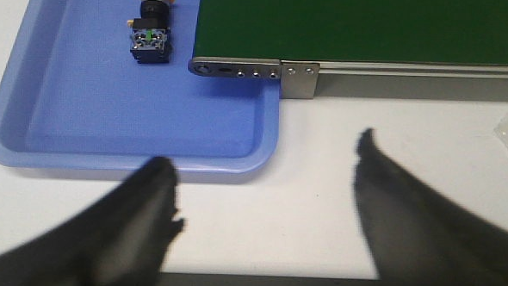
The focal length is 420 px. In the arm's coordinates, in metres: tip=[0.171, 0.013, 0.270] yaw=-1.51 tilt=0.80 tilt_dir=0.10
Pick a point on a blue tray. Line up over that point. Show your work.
Blue tray: pixel (78, 106)
Spot straight below the gripper: (262, 259)
Offset right in the picture ≈ -0.182 m
Offset up in the picture ≈ 0.133 m
Picture right, in the arm's axes = (cos(yaw), sin(yaw)) = (cos(-1.51), sin(-1.51)) = (0.061, -0.998)
Picture up, in the arm's axes = (-sin(yaw), cos(yaw)) = (0.998, 0.061)
Move = offset right * picture right + offset up * picture up = -0.182 * (0.061, -0.998) + 0.133 * (0.998, 0.061) = (0.122, 0.190) m
Goal = tip + move = (0.171, 0.013) + (0.122, 0.190) = (0.293, 0.203) m
Distance to move = sqrt(0.122^2 + 0.190^2) = 0.226 m
Lined up before the move (within 0.02 m)? 0.226 >= 0.02, so no
